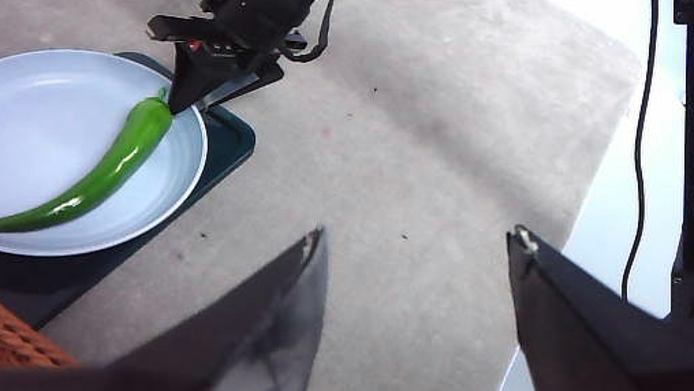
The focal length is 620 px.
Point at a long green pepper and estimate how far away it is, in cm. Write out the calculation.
Pixel: (97, 178)
Opposite edges: (19, 231), (169, 113)
Span in pixels = sqrt((169 - 19)**2 + (231 - 113)**2) = 191 px
Actual span ~ 14.1 cm
Distance from the camera = focal length * actual span / span in pixels = 620 * 14.1 / 191 = 45.8 cm
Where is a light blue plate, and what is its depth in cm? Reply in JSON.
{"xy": [41, 108], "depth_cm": 51.7}
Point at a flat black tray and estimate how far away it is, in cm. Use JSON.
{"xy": [226, 142], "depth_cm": 55.3}
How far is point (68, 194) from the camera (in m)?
0.461
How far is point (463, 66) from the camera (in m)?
0.752
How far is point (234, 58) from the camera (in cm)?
49.7
